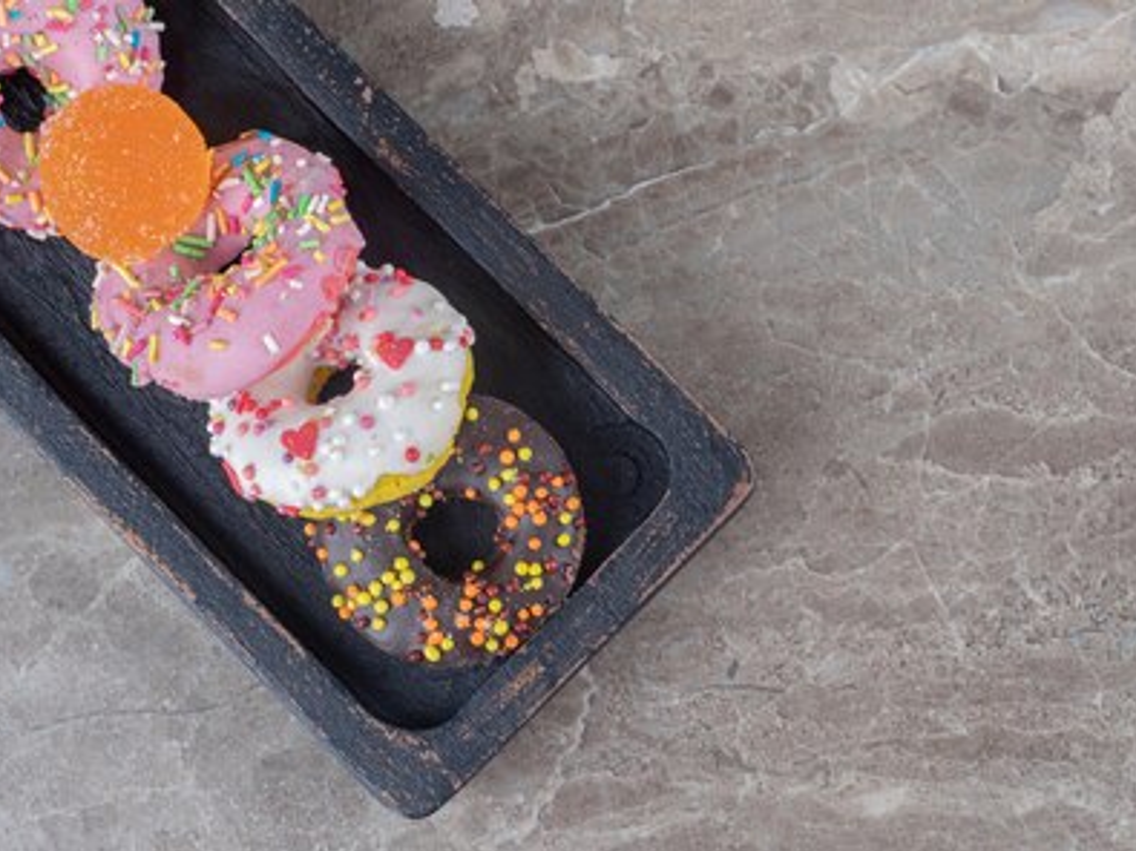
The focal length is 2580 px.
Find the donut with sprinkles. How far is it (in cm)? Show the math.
Pixel: (487, 582)
Endpoints: (360, 631), (568, 467)
Span in the image = √((568 - 360)² + (631 - 467)²) = 265 px
Physical span ≈ 5.8 cm
Distance from the camera = focal length · physical span / span in the image = 2580 · 5.8 / 265 = 56.5 cm
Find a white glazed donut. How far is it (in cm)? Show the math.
Pixel: (360, 418)
Endpoints: (243, 495), (461, 314)
Span in the image = √((461 - 243)² + (495 - 314)²) = 283 px
Physical span ≈ 6.1 cm
Distance from the camera = focal length · physical span / span in the image = 2580 · 6.1 / 283 = 55.6 cm
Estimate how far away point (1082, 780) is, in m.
0.604
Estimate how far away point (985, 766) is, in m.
0.605
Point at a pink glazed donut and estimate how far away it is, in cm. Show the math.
Pixel: (245, 294)
Endpoints: (133, 380), (337, 173)
Span in the image = √((337 - 133)² + (380 - 173)²) = 291 px
Physical span ≈ 6.2 cm
Distance from the camera = focal length · physical span / span in the image = 2580 · 6.2 / 291 = 55.0 cm
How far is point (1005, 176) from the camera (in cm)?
60.0
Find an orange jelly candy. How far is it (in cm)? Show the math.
Pixel: (125, 173)
Endpoints: (104, 87), (142, 260)
Span in the image = √((142 - 104)² + (260 - 87)²) = 177 px
Physical span ≈ 3.7 cm
Distance from the camera = focal length · physical span / span in the image = 2580 · 3.7 / 177 = 53.9 cm
